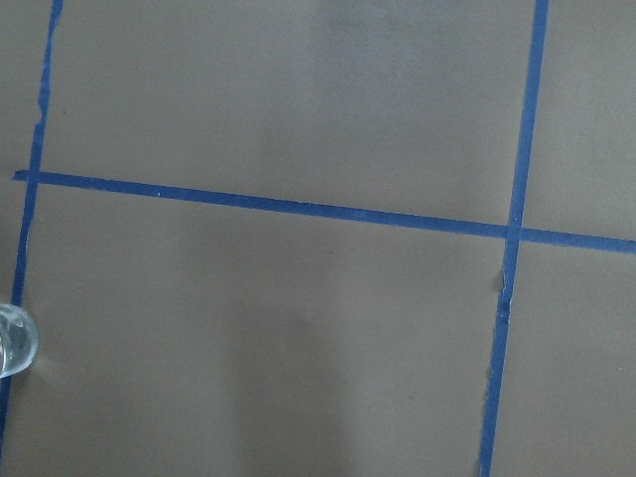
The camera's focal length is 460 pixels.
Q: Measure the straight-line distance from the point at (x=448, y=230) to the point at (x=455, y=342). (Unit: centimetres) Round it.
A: Straight line: 9 centimetres.
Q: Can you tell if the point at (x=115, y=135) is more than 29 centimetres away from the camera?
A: Yes
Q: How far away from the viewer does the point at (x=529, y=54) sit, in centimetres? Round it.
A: Looks like 36 centimetres.
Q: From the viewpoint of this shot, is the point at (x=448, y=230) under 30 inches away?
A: Yes
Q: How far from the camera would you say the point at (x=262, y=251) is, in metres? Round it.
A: Looks like 0.38 metres.
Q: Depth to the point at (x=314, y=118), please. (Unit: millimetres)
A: 375 millimetres or so.
